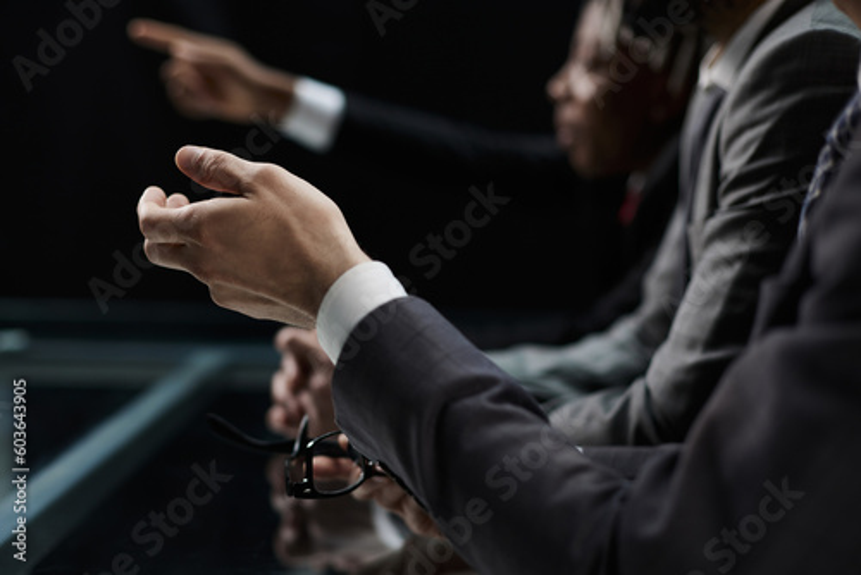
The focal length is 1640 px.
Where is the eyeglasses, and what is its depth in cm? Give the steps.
Location: (305, 458)
Endpoints: (212, 429), (408, 491)
Size in the image = √((408 − 212)² + (491 − 429)²) = 206 px
Actual size ≈ 15.0 cm
Depth = focal length × actual size / size in the image = 1640 × 15.0 / 206 = 119.4 cm
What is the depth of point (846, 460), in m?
0.938
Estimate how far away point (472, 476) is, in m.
1.005
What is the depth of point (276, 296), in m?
1.053
